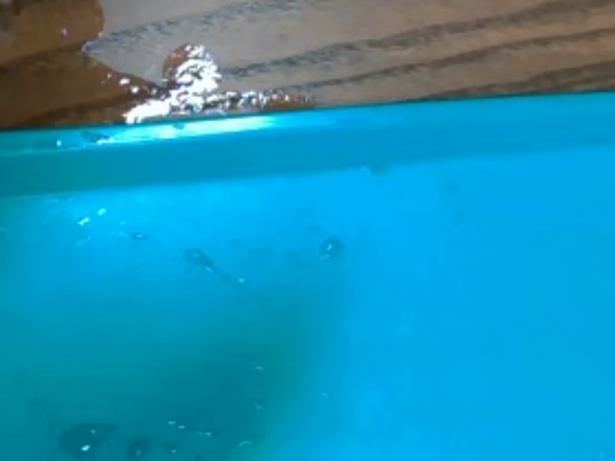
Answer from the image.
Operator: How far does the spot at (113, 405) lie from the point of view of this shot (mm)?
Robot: The spot at (113, 405) appears at a camera distance of 180 mm.
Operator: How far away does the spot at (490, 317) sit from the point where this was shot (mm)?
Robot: The depth of the spot at (490, 317) is 216 mm.
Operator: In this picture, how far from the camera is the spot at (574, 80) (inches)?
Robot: The spot at (574, 80) lies at roughly 8.8 in from the camera.
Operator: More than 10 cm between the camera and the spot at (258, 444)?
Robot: yes
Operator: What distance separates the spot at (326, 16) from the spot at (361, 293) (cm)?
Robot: The direct distance between the spot at (326, 16) and the spot at (361, 293) works out to 7.6 cm.
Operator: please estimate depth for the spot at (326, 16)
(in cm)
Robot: The distance from the camera to the spot at (326, 16) is 19.2 cm.
